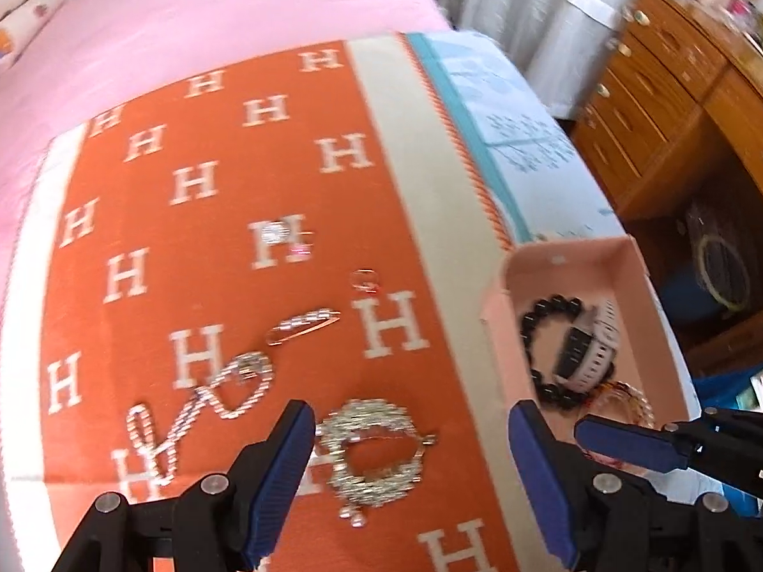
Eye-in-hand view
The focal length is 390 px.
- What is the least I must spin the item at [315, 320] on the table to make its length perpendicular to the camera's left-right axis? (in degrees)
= 67
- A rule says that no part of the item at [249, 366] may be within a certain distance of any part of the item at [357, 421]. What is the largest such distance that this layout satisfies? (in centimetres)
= 4.9
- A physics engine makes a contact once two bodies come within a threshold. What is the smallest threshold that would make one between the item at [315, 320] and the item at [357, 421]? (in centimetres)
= 6.1
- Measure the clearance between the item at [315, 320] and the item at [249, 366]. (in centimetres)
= 1.0
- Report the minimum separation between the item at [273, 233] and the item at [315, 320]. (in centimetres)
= 6.9
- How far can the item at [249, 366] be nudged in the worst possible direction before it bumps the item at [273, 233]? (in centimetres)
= 9.4
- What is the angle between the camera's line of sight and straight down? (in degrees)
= 25
